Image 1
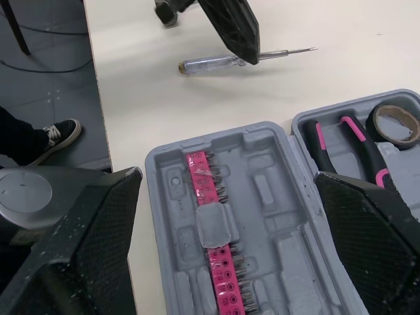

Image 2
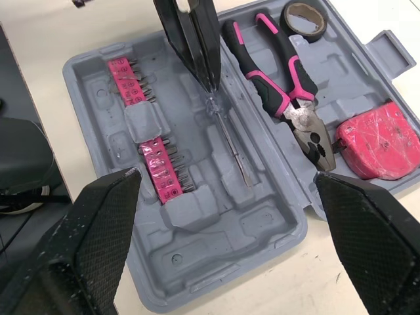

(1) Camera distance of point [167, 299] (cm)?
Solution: 15.8 cm
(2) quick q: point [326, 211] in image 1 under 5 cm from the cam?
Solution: no
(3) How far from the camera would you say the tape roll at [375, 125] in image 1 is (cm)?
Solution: 22.0 cm
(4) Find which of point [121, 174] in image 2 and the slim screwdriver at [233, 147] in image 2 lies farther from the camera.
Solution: the slim screwdriver at [233, 147] in image 2
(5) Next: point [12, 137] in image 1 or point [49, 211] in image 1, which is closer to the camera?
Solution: point [49, 211] in image 1
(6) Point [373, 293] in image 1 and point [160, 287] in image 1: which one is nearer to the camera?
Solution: point [373, 293] in image 1
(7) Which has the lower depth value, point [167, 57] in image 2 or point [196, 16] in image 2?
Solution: point [196, 16] in image 2
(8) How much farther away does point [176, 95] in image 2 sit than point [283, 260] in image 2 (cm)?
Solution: 2.8 cm
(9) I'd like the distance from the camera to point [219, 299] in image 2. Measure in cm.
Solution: 17.4 cm
